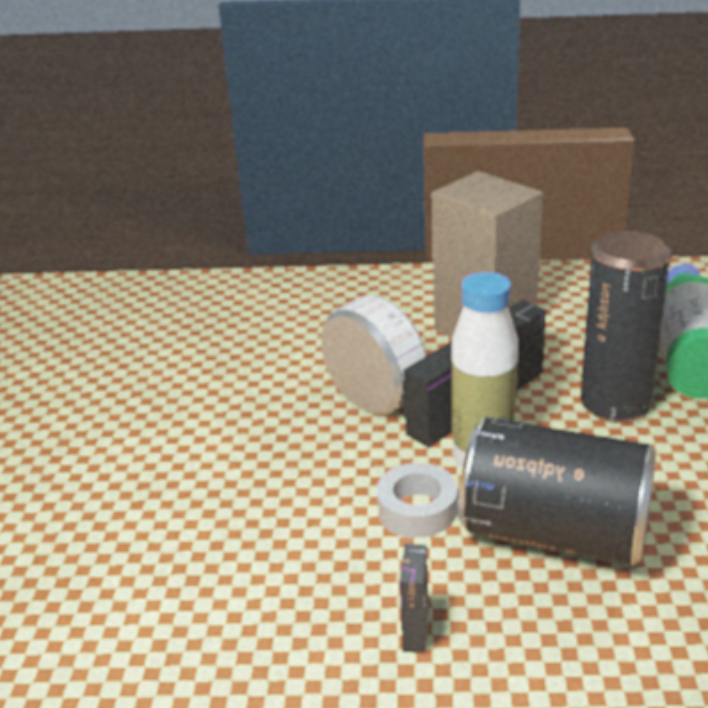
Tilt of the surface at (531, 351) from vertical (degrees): 0 degrees
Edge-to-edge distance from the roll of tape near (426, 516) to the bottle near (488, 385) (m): 0.027m
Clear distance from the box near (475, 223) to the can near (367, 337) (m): 0.089m
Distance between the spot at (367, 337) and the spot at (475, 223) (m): 0.131m
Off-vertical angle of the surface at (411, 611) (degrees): 0 degrees
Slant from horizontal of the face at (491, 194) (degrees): 0 degrees
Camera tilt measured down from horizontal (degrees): 33 degrees
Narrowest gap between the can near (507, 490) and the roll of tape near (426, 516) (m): 0.010m
